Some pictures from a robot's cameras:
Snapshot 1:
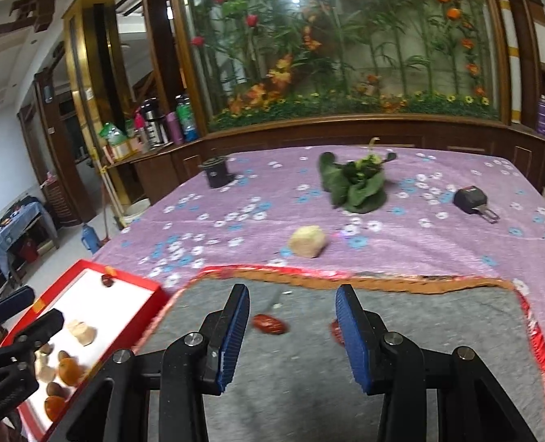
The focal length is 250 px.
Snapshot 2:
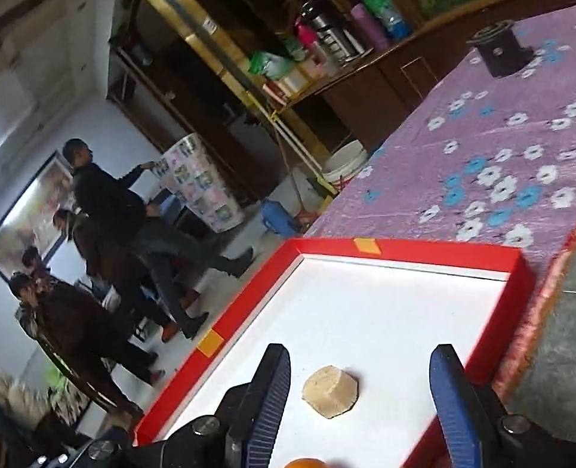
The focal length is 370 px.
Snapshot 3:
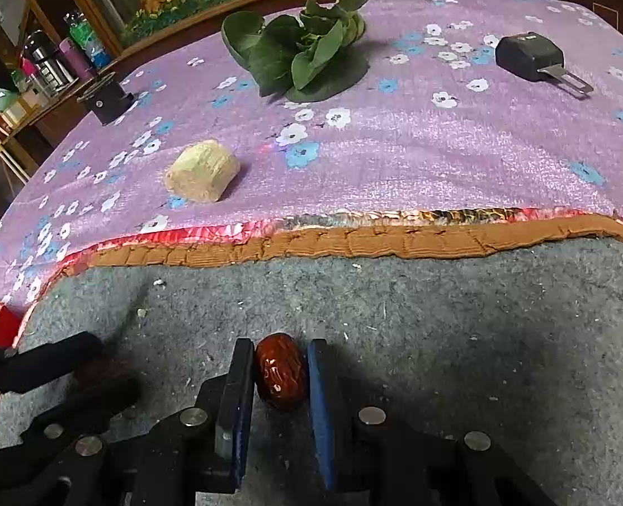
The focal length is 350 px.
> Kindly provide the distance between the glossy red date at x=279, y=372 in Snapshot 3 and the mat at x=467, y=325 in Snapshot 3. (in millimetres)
72 millimetres
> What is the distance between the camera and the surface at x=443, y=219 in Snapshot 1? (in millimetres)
306 millimetres
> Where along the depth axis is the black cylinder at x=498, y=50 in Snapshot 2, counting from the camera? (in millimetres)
372 millimetres
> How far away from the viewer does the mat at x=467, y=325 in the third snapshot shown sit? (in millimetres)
119 millimetres
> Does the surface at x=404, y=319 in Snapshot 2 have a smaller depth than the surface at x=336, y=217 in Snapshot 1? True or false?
true
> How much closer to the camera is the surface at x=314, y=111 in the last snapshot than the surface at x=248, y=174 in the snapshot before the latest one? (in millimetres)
3740 millimetres
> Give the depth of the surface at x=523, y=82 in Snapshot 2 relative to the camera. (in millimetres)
345 millimetres
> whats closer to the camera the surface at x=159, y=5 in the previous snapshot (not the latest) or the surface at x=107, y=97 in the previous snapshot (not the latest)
the surface at x=159, y=5 in the previous snapshot (not the latest)
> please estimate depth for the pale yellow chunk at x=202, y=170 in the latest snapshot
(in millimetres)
198 millimetres
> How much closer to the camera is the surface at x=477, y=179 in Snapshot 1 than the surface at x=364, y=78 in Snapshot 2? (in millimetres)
1102 millimetres
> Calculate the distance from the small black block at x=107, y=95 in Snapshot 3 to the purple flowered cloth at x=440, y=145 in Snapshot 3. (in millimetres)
464 millimetres
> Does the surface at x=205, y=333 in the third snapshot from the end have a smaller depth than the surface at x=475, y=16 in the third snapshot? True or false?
true
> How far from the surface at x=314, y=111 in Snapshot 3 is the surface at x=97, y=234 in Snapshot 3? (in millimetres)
198 millimetres
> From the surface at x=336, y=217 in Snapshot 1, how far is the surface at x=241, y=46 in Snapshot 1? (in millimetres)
1346 millimetres
